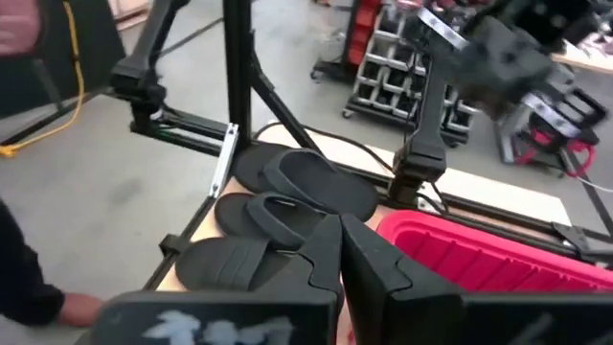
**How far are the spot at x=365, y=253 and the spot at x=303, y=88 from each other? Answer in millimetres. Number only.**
2423

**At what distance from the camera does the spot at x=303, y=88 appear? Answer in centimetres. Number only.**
239.9

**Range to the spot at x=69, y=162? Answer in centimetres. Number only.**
166.6

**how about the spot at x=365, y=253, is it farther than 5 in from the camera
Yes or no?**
No.

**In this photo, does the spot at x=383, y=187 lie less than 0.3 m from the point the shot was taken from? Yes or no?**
No.

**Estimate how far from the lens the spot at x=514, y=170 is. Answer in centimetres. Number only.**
206.0

